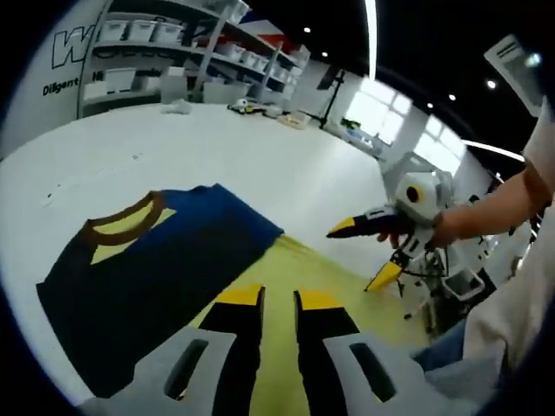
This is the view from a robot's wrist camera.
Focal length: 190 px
[request] What depth does the camera see pixel (166, 146) at? Answer in a sentence.
[reply] I'd estimate 40.1 cm.
[request] which is deeper the blue T-shirt @ (155, 268) or the yellow template @ (300, 260)
Answer in a sentence.
[reply] The yellow template is more distant.
[request] Compared to pixel (256, 250), how much farther from the lens is pixel (419, 149)? Answer in a sentence.
[reply] That's about 400.8 cm.
[request] What's the depth of pixel (343, 154) in this frame? Tell me briefly.
[reply] Somewhere near 103.5 cm.
[request] Distance from camera to pixel (410, 92) minus distance to pixel (181, 239): what is it? Answer in a sentence.
[reply] It's 341.5 cm deeper.
